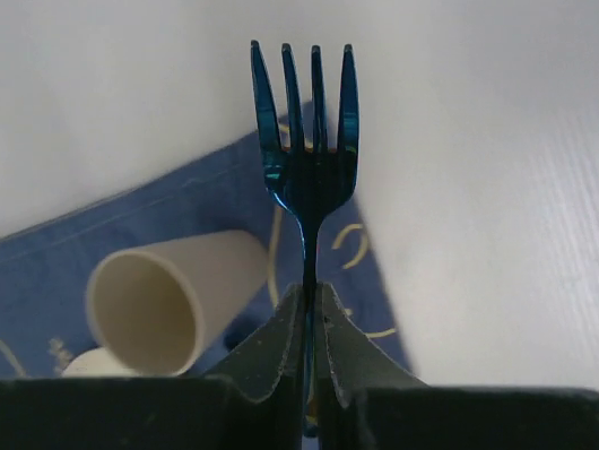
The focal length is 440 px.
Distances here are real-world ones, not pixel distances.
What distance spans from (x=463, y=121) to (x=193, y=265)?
211mm

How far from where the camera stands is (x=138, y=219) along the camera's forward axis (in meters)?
0.422

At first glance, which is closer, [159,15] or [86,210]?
[159,15]

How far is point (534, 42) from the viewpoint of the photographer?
0.286 metres

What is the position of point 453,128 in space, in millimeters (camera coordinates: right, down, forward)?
(111, -70, 314)

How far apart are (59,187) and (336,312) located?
428mm

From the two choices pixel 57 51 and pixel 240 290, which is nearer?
pixel 240 290

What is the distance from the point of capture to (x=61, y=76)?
1.408 feet

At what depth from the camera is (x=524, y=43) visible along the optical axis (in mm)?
288

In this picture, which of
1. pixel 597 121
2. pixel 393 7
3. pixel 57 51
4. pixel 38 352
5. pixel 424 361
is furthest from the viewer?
pixel 38 352

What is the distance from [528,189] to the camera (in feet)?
0.997

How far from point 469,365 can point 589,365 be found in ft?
0.278

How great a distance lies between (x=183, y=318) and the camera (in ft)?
1.140

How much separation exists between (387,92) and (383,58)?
0.024 meters

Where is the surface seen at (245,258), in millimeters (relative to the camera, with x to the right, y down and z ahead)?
(-41, 26, 347)

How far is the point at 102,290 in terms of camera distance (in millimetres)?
301

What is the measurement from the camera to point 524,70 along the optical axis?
29.1 cm

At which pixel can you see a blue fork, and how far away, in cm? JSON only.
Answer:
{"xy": [312, 181], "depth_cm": 14.1}
